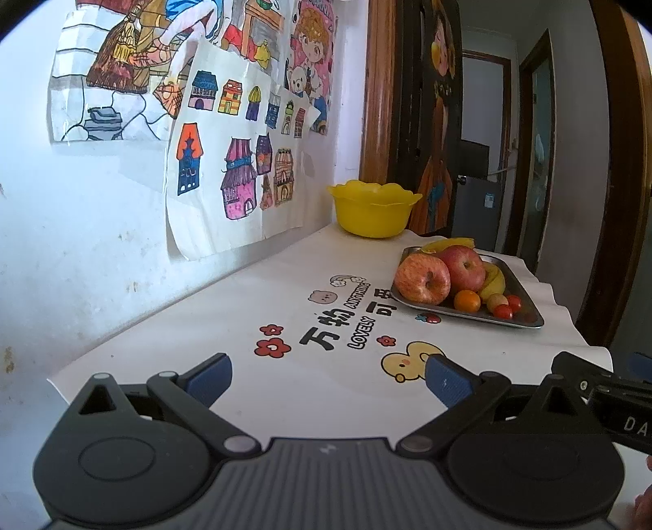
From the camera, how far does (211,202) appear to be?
0.33 meters

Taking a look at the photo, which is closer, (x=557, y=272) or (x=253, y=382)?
(x=253, y=382)

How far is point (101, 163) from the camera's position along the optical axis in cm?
17.9

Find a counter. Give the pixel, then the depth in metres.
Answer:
[245,310], 0.302 metres

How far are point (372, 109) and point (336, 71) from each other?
0.14 m

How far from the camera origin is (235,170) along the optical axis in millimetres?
362

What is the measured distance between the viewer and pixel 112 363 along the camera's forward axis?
0.18 meters

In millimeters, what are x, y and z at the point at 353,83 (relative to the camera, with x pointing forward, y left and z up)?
(677, -66, 522)

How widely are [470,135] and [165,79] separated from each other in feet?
8.68

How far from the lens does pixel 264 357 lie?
0.23 m

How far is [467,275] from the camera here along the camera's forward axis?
342mm

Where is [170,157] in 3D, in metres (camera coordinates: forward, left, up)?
(0.253, 0.158, 0.123)

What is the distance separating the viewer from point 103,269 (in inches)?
8.05

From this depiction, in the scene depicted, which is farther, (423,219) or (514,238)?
(514,238)

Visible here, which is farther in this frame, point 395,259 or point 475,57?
point 475,57

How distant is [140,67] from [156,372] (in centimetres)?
26.2

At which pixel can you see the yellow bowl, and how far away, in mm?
[373,208], 592 mm

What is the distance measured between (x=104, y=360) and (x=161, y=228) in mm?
141

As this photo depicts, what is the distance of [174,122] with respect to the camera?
0.796 feet
